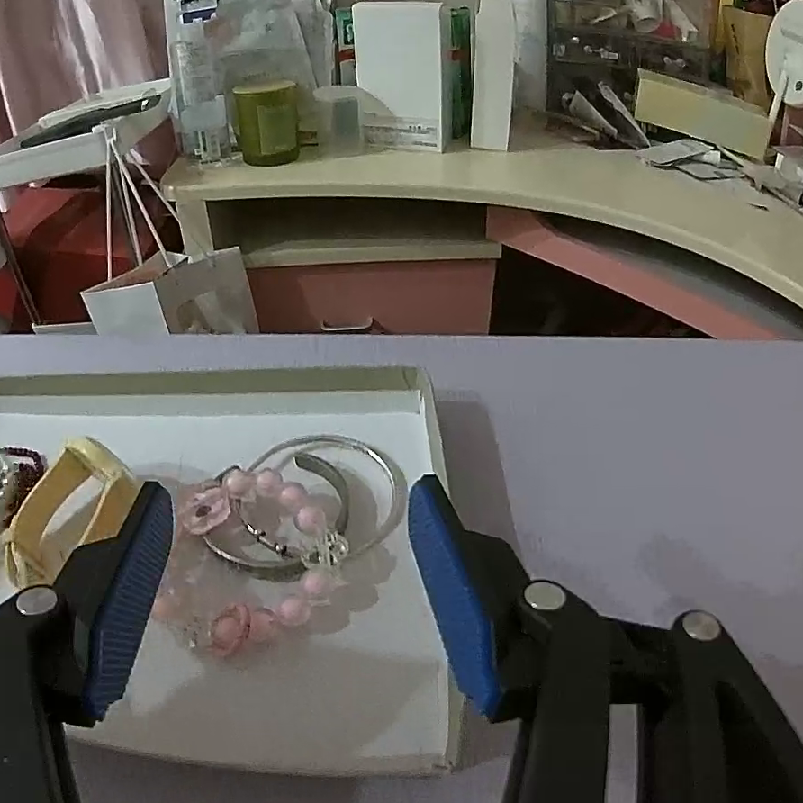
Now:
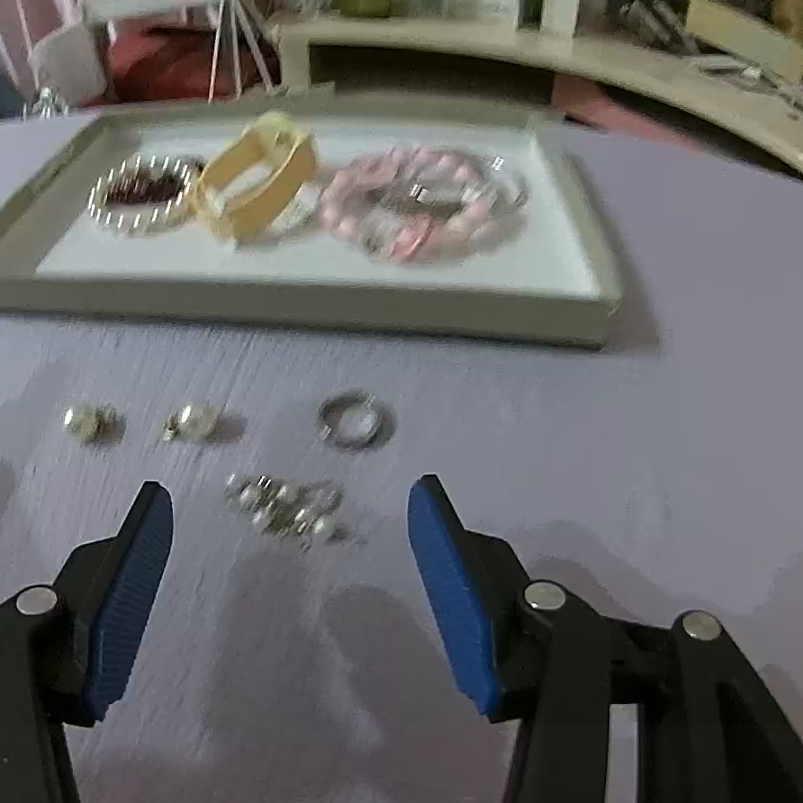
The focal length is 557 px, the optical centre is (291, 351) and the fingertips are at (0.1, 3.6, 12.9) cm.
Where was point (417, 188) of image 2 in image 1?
[253, 535]
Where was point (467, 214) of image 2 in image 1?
[305, 586]
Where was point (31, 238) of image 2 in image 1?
out of view
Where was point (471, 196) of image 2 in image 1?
[312, 557]
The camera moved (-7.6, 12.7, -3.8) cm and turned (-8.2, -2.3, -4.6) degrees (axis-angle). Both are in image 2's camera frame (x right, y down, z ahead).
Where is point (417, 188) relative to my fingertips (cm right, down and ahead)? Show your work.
Same point in image 1: (253, 535)
Lens distortion: small
Corrected for the turn = (253, 535) rotated by (8.2, 2.3, 4.6) degrees = (265, 447)
Parallax in y = 447 - 188 = 259 px
Pixels from centre = 447 - 351 = 96 px
Depth = (focal length × move down - pixels from centre × move ahead) / parallax = (557 × 12.7 - 96 × (-3.8)) / 259 = (7073.9 - (-364.8)) / 259 = 7438.7 / 259 = 28.7 cm
Right of the camera ≈ 6.8 cm
Down from the camera ≈ -8.8 cm
From the fingertips = (right, down, depth) - fingertips = (6.8, -8.8, 28.7) - (0.1, 3.6, 12.9) = (6.7, -12.4, 15.8) cm
Between the fingers? no
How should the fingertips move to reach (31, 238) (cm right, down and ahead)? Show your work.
Same point in image 1: out of view, so can't triangulate
Depth ≈ 28.6 cm
Right of the camera ≈ -14.7 cm
Down from the camera ≈ -6.4 cm
From the fingertips = (right, down, depth) - fingertips = (-14.7, -6.4, 28.6) - (0.1, 3.6, 12.9) = (-14.8, -10.0, 15.7) cm
Between the fingers? no
